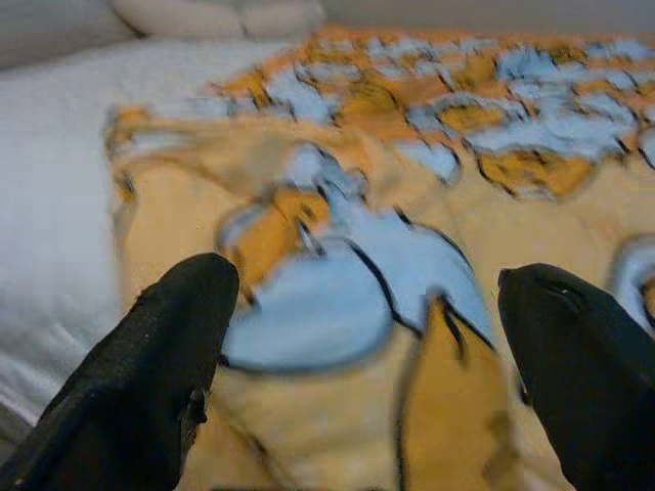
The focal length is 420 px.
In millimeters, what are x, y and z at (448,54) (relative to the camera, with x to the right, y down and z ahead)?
(276, -454, 985)

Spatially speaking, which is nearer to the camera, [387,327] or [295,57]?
[387,327]

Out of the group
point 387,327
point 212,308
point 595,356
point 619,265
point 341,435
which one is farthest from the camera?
point 619,265

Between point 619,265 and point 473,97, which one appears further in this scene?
point 473,97

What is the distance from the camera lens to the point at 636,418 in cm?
6.1

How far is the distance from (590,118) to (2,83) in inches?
51.40

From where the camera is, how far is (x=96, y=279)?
0.40 meters

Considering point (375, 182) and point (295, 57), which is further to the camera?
point (295, 57)

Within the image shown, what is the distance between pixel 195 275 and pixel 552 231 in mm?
369

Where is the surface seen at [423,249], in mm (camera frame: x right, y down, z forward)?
(68, 2, 312)

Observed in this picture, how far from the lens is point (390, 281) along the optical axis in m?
0.28

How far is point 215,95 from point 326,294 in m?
0.65

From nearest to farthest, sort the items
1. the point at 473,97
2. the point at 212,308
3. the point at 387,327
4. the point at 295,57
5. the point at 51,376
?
1. the point at 212,308
2. the point at 387,327
3. the point at 51,376
4. the point at 473,97
5. the point at 295,57

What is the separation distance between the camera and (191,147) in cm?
42.7

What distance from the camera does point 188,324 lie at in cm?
7.5

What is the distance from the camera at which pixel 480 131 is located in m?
0.57

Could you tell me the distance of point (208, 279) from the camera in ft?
0.29

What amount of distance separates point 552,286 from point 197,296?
70 millimetres

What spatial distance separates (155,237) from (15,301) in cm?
18.7

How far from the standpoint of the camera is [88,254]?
422mm

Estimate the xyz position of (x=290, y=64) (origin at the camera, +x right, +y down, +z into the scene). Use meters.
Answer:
(-0.098, -0.425, 0.975)

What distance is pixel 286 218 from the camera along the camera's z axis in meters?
0.35

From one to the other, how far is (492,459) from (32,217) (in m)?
0.54
